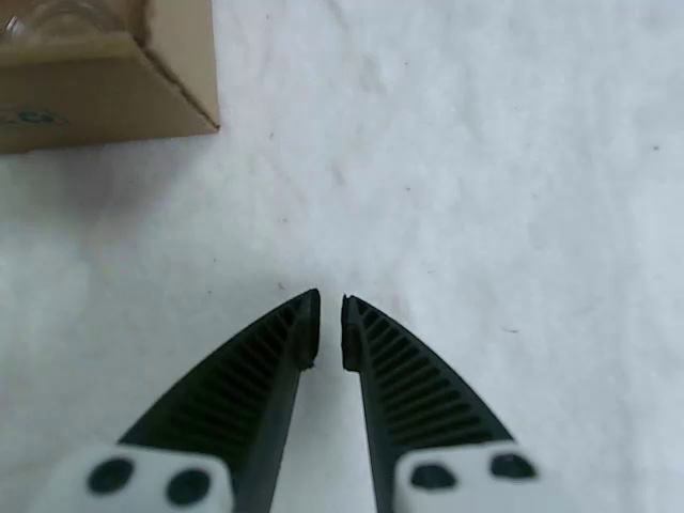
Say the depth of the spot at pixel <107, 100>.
about 0.120 m
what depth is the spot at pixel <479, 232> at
about 0.150 m
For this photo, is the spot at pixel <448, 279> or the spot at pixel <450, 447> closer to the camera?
the spot at pixel <450, 447>
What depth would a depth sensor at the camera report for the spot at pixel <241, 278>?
about 0.150 m
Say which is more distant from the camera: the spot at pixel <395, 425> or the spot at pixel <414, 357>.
the spot at pixel <414, 357>
